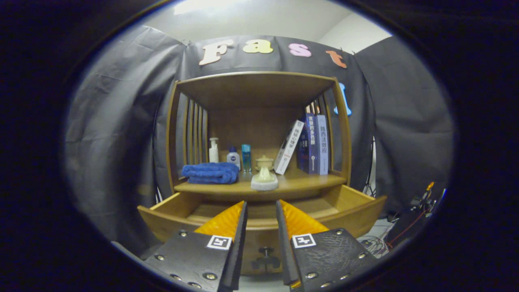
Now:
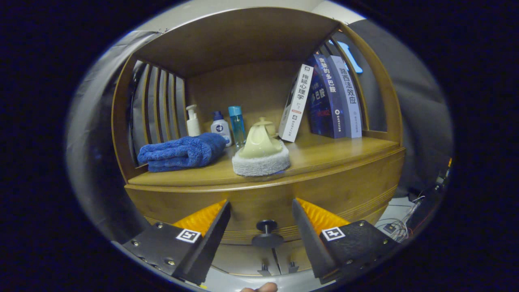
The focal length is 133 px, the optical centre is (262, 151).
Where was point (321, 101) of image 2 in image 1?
[304, 149]
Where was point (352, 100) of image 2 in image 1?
[324, 150]
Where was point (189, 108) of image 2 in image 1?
[212, 140]
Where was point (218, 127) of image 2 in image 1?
[232, 157]
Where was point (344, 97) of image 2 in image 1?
[319, 148]
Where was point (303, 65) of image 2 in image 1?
[297, 121]
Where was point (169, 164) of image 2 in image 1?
[208, 180]
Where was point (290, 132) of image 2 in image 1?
[281, 168]
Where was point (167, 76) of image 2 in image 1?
[198, 109]
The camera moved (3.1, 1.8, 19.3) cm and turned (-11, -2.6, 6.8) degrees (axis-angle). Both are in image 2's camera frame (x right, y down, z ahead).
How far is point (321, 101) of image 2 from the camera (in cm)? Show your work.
Match in image 1: (304, 149)
Lens distortion: too large to triangulate
Depth ≈ 30.2 cm
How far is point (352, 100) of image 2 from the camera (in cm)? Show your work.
Match in image 1: (324, 150)
Lens distortion: too large to triangulate
Depth ≈ 23.1 cm
